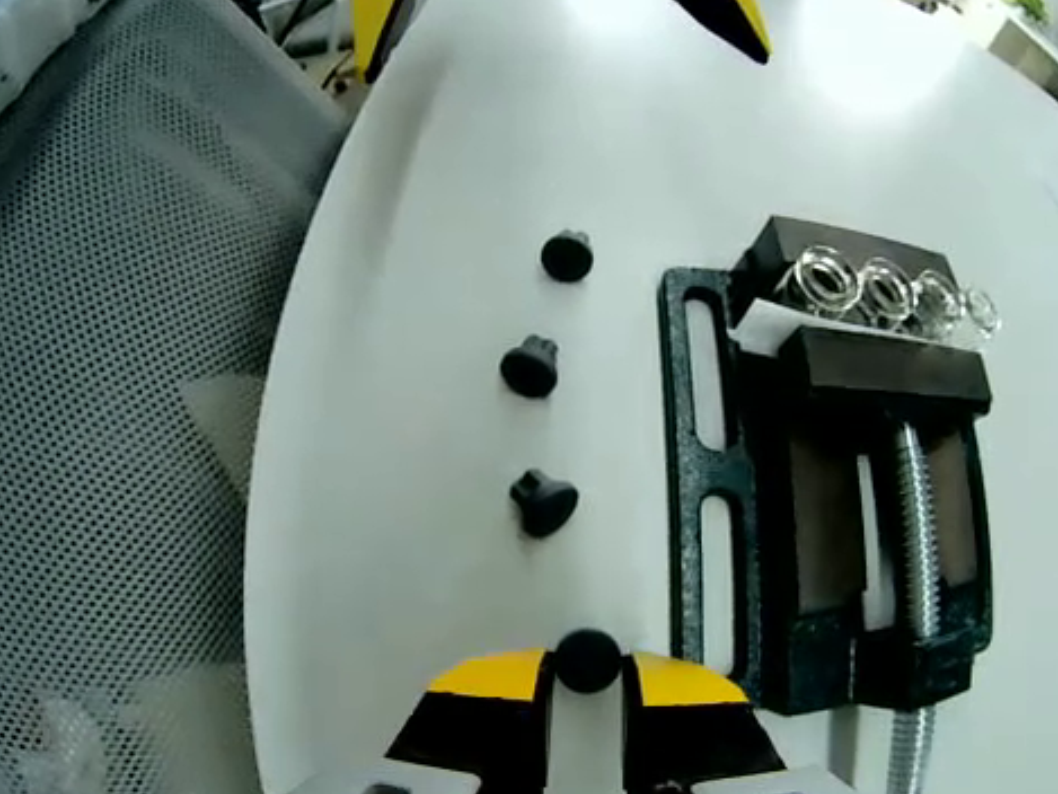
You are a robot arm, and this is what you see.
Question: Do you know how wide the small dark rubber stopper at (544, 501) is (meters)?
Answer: about 0.018 meters

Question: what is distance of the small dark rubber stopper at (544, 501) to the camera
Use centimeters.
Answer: about 13.2 centimeters

